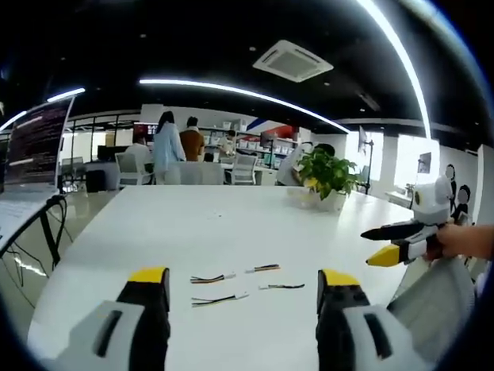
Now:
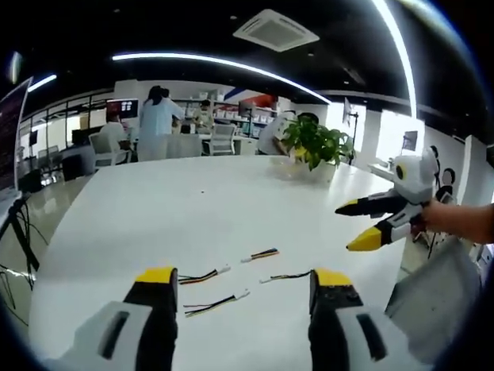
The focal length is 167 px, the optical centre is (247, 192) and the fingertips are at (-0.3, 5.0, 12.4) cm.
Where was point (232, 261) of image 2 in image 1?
[238, 270]
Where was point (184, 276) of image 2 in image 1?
[194, 276]
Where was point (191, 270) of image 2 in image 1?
[200, 273]
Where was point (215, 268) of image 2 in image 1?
[222, 273]
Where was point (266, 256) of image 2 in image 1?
[268, 270]
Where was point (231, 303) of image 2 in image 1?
[232, 301]
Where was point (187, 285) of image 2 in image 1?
[196, 284]
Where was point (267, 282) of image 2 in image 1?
[266, 289]
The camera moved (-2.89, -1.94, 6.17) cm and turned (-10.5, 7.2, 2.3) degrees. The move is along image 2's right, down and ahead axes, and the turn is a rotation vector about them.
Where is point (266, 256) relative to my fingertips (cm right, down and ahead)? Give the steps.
Match in image 1: (268, 270)
Lens distortion: too large to triangulate
Depth ~ 30.3 cm
Right of the camera ~ 3.6 cm
Down from the camera ~ 12.3 cm
From the fingertips = (right, down, depth) - fingertips = (3.6, 12.3, 30.3) - (-0.3, 5.0, 12.4) = (3.9, 7.3, 17.9) cm
Between the fingers? no
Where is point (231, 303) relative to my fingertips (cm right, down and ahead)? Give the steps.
Match in image 1: (232, 301)
Lens distortion: large, but it has little effect on this depth
With the camera's turn undone = (232, 301) rotated by (10.5, -7.2, -2.3) degrees = (216, 264)
Shift in y = 264 - 303 = -39 px
Pixels from centre = 264 - 192 = 72 px
Depth = (focal length * move down - pixels from centre * move ahead) / shift = (167 * (-1.94) - 72 * 6.17) / (-39) = (-323.98 - 444.24) / (-39) = -768.22 / (-39) = 19.7 cm
Right of the camera ~ -2.2 cm
Down from the camera ~ 15.5 cm
From the fingertips = (right, down, depth) - fingertips = (-2.2, 15.5, 19.7) - (-0.3, 5.0, 12.4) = (-1.9, 10.5, 7.3) cm
Between the fingers? no
